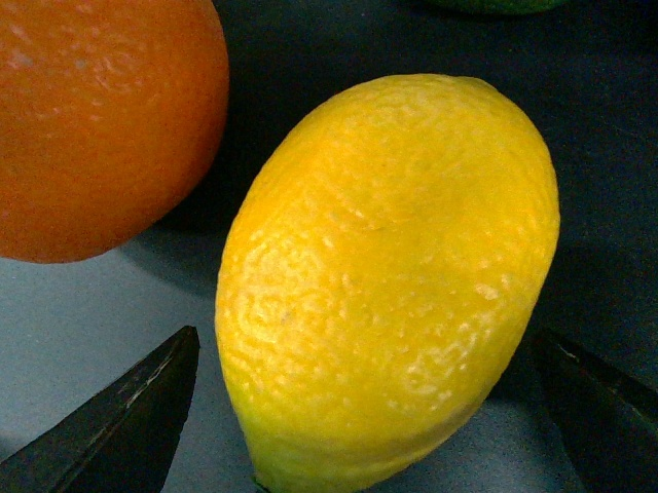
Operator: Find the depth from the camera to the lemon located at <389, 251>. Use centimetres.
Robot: 6.5 cm
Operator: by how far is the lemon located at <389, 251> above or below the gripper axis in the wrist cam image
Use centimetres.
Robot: up by 3.7 cm
